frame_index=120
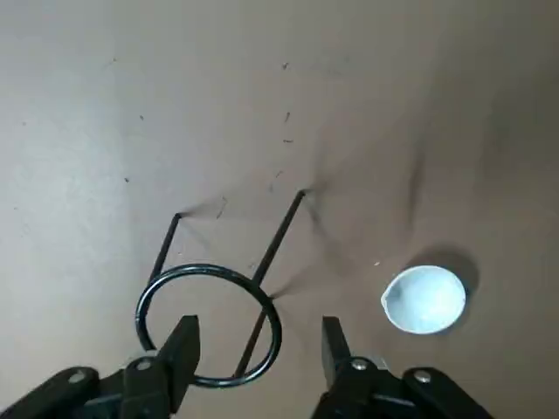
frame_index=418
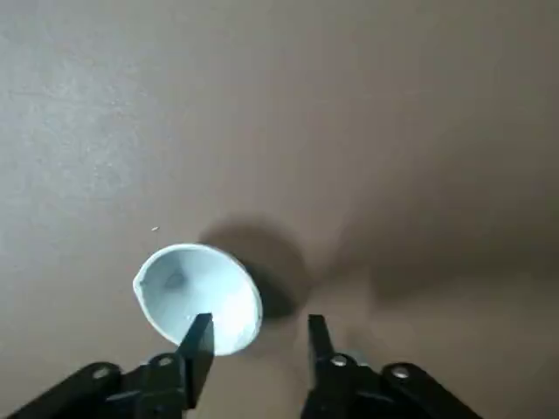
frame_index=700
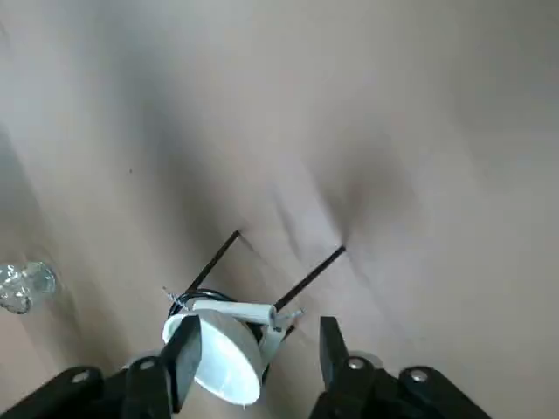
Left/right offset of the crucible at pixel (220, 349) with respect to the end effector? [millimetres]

left 23

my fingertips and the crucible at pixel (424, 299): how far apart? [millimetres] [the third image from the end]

196

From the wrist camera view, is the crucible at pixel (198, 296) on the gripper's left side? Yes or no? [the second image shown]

yes

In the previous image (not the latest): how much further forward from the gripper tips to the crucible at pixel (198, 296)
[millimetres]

30

